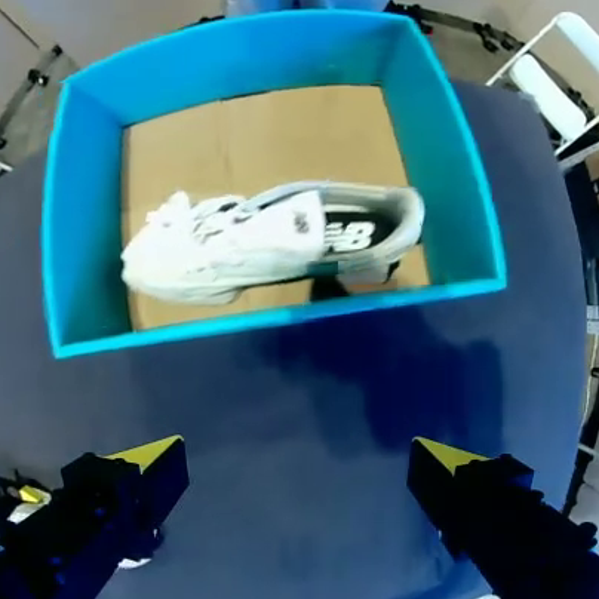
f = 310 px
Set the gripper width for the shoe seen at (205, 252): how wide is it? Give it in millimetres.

That'd be about 77 millimetres.

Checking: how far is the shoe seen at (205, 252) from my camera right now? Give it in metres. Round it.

Roughly 0.25 metres from the viewpoint.

